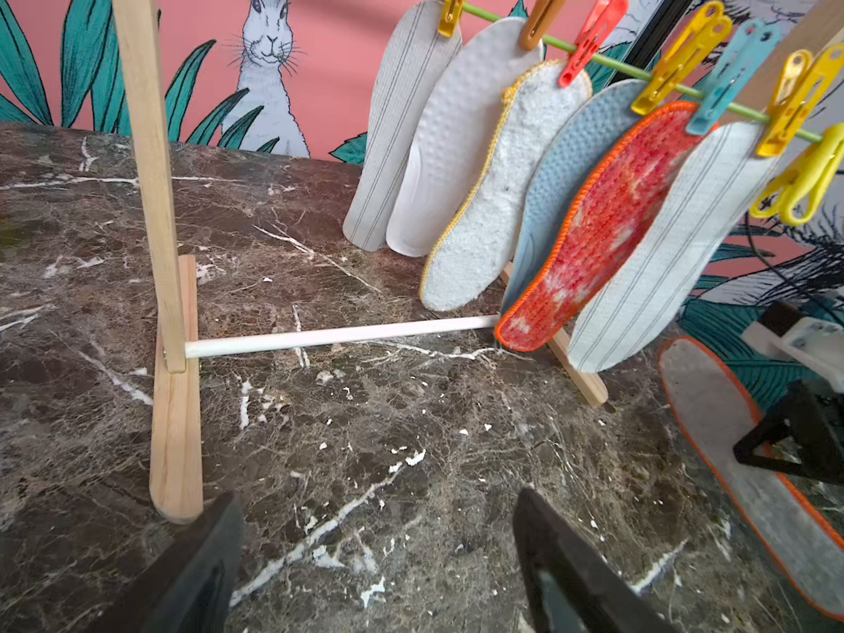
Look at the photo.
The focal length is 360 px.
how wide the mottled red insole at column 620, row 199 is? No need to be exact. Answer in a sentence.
The width of the mottled red insole at column 620, row 199 is 57 millimetres.

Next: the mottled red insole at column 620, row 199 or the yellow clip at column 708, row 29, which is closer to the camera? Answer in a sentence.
Between the mottled red insole at column 620, row 199 and the yellow clip at column 708, row 29, the lens is nearest to the yellow clip.

